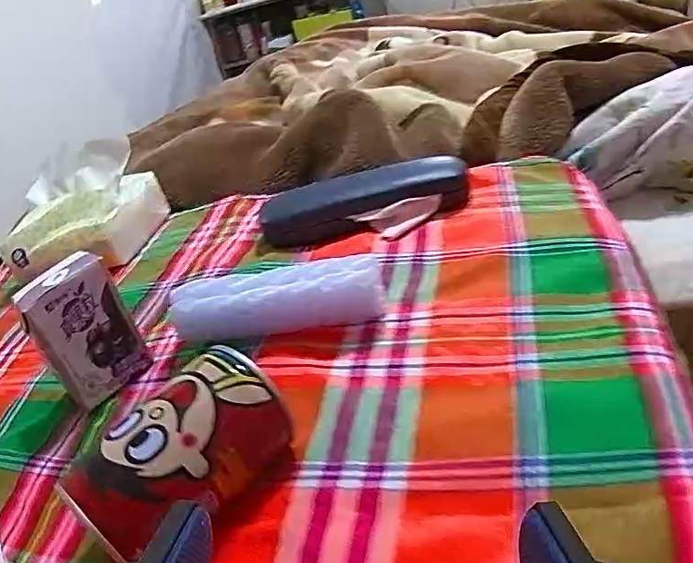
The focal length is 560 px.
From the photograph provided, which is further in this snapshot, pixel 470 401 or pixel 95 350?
pixel 95 350

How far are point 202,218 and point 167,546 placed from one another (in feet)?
1.309

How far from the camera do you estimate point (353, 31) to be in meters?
1.548

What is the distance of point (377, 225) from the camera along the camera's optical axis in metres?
0.369

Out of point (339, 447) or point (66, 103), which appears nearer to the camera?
point (339, 447)

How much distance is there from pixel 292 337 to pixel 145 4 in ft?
6.724

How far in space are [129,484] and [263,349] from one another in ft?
0.402

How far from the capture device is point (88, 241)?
16.37 inches

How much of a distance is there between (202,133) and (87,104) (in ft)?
3.962

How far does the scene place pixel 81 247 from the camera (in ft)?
1.373

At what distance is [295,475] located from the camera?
0.682 ft

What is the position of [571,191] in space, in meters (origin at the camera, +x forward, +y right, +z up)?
(0.368, 0.156, 0.068)

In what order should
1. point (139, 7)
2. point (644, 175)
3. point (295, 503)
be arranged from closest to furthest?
1. point (295, 503)
2. point (644, 175)
3. point (139, 7)

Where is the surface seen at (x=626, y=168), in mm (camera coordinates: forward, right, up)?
(530, 290, 128)

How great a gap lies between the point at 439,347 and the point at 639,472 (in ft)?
0.366

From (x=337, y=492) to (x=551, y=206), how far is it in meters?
0.247

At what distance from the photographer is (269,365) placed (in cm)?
26.7

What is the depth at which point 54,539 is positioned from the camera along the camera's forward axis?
202 mm

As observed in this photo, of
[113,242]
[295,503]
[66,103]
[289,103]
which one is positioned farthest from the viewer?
[66,103]

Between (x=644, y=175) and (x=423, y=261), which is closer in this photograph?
(x=423, y=261)

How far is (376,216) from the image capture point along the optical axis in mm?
365

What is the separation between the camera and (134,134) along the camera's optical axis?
78.7cm

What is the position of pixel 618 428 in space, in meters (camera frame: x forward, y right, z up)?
(0.190, 0.104, -0.053)
